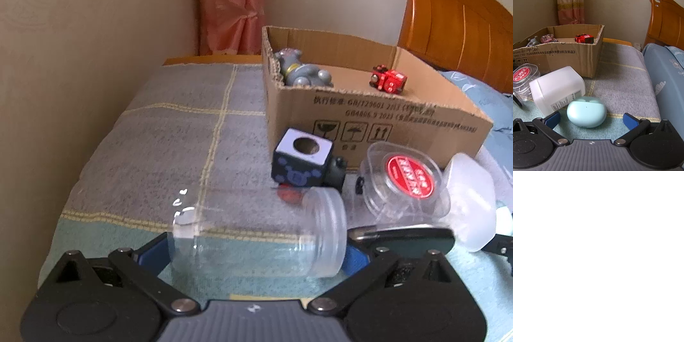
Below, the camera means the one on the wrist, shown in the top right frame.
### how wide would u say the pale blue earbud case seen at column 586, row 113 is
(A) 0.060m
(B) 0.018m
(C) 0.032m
A

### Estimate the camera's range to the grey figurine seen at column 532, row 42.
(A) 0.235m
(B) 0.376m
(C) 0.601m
A

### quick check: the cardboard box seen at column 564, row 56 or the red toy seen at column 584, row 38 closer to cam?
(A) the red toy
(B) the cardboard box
B

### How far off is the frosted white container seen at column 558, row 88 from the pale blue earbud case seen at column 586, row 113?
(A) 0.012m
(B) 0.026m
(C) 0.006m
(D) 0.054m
D

